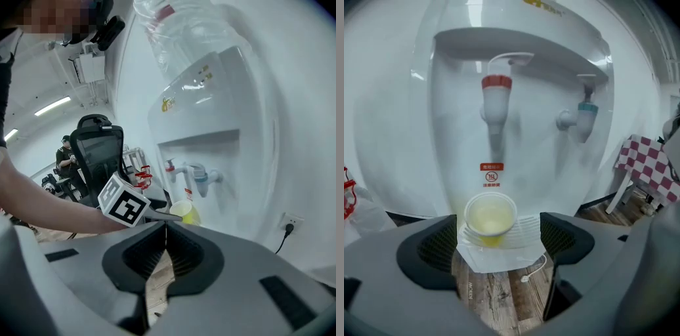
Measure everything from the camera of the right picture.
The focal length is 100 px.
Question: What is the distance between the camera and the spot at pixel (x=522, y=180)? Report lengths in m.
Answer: Around 0.153 m.

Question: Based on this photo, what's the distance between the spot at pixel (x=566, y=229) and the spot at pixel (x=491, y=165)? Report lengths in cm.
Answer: The distance is about 10.7 cm.

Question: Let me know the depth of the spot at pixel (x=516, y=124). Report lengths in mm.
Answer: Somewhere near 112 mm.

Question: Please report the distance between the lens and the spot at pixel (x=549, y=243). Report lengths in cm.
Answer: I'd estimate 6.5 cm.

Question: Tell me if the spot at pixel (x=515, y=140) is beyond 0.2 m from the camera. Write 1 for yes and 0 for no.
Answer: 0

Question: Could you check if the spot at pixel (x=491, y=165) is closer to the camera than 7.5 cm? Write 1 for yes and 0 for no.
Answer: 0

